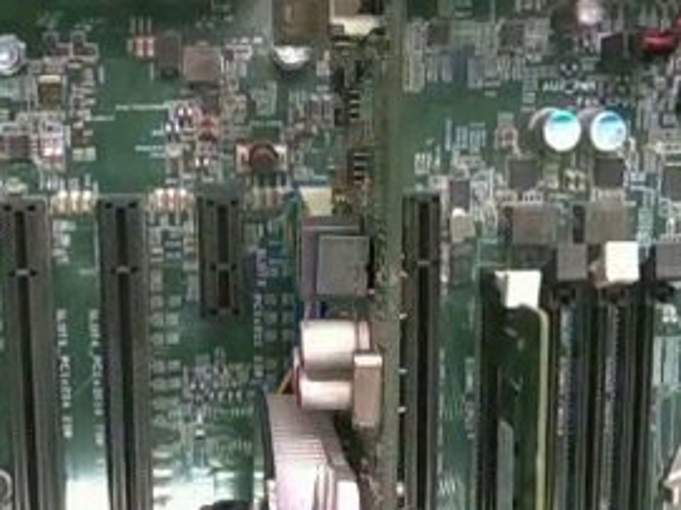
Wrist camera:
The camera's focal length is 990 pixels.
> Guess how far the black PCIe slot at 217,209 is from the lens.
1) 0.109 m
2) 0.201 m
2) 0.201 m
